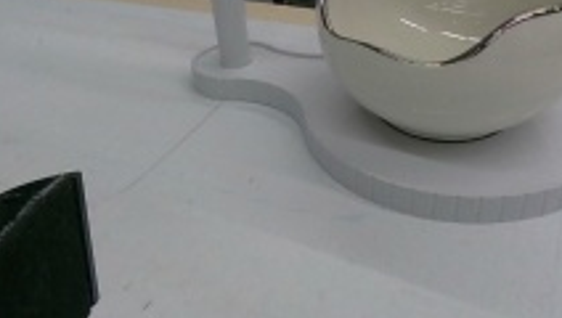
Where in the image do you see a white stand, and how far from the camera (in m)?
(478,165), 0.270 m

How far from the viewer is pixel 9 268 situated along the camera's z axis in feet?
0.23

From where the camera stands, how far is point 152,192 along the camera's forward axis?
293 millimetres

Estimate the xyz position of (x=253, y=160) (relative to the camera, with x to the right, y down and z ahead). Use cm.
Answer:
(-1.5, 0.1, 31.0)

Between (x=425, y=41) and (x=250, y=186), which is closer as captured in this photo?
(x=250, y=186)

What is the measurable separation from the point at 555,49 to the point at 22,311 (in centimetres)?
22.4

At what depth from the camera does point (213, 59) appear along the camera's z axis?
0.38 m

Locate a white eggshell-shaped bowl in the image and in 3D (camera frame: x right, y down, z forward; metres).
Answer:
(459, 6), at (0.097, -0.082, 0.311)

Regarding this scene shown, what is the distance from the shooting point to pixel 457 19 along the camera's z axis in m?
0.31

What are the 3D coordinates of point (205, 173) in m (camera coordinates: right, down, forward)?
(-0.039, 0.008, 0.303)

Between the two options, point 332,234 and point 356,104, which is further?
point 356,104

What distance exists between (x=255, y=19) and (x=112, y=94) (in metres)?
0.14

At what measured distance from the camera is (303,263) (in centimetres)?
24.6

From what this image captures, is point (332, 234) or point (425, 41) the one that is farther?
point (425, 41)

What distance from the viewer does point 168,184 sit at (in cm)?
29.8

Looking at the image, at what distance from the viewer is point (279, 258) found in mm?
249

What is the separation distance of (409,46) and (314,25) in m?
0.19

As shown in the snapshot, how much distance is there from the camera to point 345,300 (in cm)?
22.7

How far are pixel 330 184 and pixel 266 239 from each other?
4.9 cm
